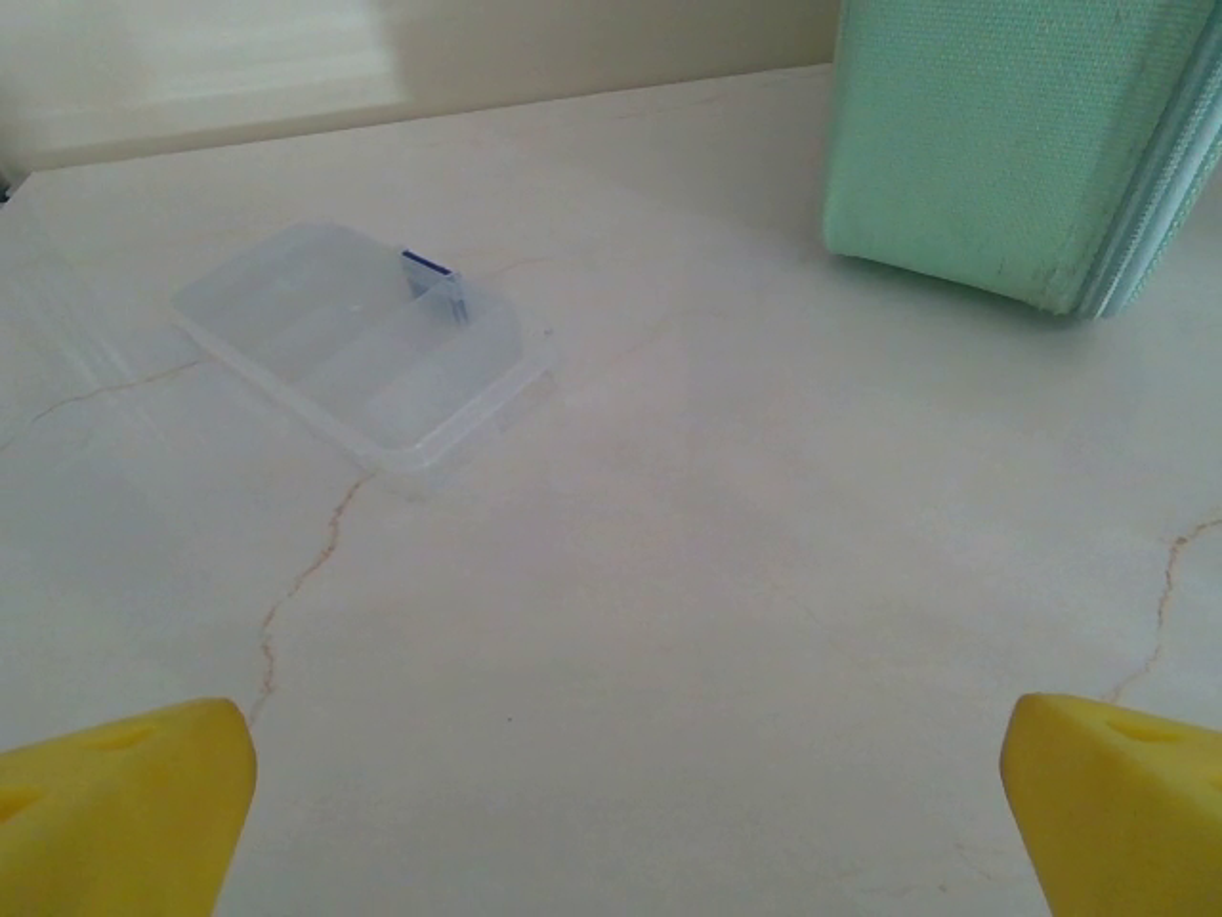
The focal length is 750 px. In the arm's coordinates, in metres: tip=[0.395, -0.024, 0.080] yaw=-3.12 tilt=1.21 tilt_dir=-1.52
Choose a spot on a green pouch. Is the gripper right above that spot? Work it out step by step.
Green pouch: pixel (1024, 151)
Spot straight below the gripper: (650, 880)
Gap right in the image ≈ 0.099 m
Gap up in the image ≈ 0.140 m
Image right, in the arm's axes = (cos(yaw), sin(yaw)) = (cos(-3.12), sin(-3.12)) = (-1.000, -0.022)
Image up, in the arm's axes = (-sin(yaw), cos(yaw)) = (0.022, -1.000)
Move = gap right × image right + gap up × image up = 0.099 × (-1.000, -0.022) + 0.140 × (0.022, -1.000) = (-0.096, -0.142) m
New position = tip + move = (0.395, -0.024) + (-0.096, -0.142) = (0.299, -0.166) m
Distance to move = √((-0.096)² + (-0.142)²) = 0.171 m
Lined up (within 0.02 m)? 0.171 ≥ 0.02, so no
